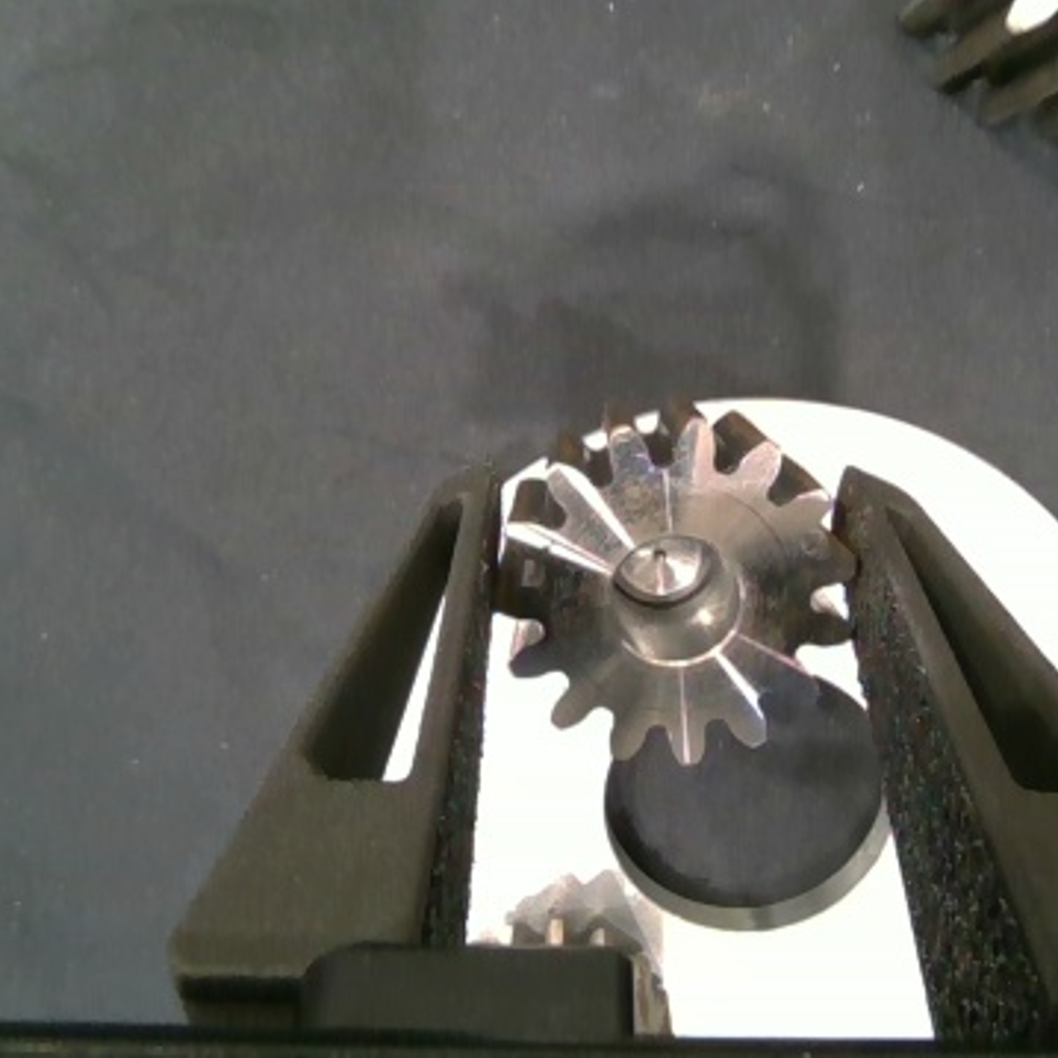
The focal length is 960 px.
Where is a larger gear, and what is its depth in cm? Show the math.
Position in the image: (676, 555)
Endpoints: (669, 743), (683, 404)
Apparent size = sqrt((683 - 669)^2 + (743 - 404)^2) = 339 px
Real size ≈ 4.1 cm
Depth = focal length * real size / apparent size = 960 * 4.1 / 339 = 11.6 cm
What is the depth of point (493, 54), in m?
0.148
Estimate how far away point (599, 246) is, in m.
0.154
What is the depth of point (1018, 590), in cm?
15.4
